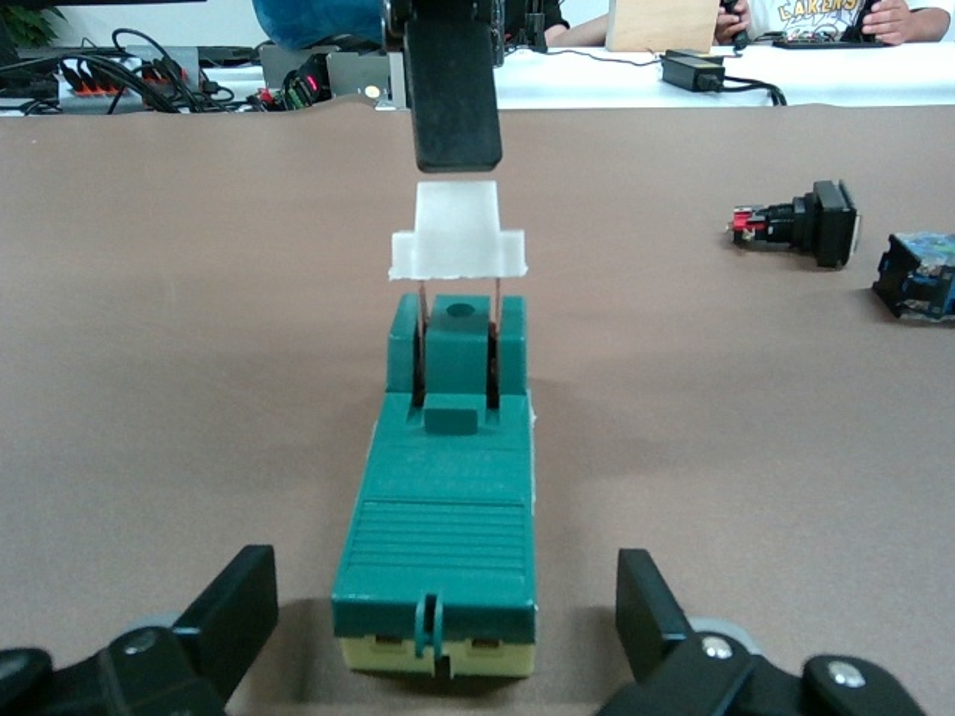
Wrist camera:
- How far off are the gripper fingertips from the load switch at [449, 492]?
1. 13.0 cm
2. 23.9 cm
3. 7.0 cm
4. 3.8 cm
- 4
